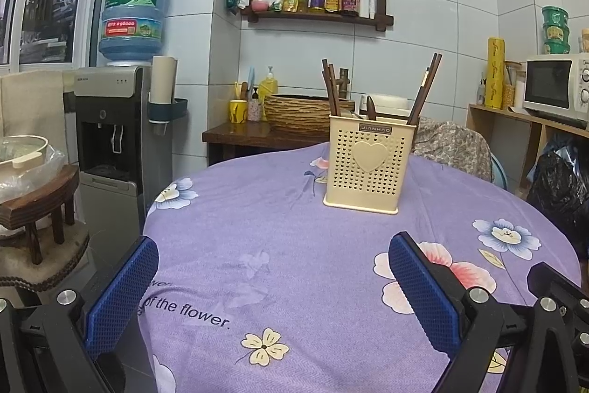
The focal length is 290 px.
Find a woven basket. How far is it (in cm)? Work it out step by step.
Position in the image: (287, 112)
Edges: (295, 132), (298, 95)
Size in pixels = √((298 - 295)² + (132 - 95)²) = 37 px
Physical size ≈ 14.0 cm
Depth = focal length × physical size / size in pixels = 290 × 14.0 / 37 = 109.7 cm
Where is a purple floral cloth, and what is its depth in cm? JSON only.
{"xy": [281, 331], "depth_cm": 21.6}
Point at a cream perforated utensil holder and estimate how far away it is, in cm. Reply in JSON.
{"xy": [370, 154], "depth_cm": 43.8}
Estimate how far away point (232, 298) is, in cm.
25.4
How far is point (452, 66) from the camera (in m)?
1.27
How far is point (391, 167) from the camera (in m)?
0.43
